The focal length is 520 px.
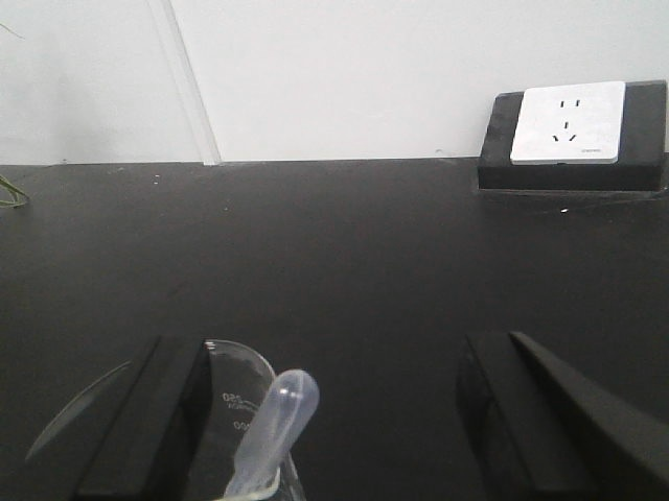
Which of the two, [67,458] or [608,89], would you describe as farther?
[608,89]

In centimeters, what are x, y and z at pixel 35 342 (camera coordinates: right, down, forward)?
(-24.5, 8.8, 42.4)

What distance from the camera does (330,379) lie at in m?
0.311

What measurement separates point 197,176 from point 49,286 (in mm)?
281

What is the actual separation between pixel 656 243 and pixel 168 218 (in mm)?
497

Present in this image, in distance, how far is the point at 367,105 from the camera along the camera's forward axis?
24.62 inches

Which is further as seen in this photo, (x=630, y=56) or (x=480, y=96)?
(x=480, y=96)

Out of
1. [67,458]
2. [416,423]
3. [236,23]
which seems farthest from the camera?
[236,23]

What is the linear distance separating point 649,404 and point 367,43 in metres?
0.467

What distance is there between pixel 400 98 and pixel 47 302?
427 mm

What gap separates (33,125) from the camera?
1004 mm

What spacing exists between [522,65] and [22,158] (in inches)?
40.12

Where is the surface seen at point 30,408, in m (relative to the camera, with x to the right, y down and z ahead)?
(-0.204, 0.116, 0.348)

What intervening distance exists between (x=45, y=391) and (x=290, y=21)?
475mm

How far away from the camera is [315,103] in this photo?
66.2 centimetres

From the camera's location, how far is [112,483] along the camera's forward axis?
2.71 inches

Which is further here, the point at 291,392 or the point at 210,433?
the point at 210,433

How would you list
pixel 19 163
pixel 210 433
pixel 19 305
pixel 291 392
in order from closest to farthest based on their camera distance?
pixel 291 392
pixel 210 433
pixel 19 305
pixel 19 163

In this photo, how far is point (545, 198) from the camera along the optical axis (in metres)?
0.460

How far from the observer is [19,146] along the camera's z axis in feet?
3.508

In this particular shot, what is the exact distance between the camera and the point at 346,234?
485 mm

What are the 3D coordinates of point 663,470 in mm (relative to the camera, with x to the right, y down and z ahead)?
(45, 32, 70)

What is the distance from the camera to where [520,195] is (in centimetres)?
47.7
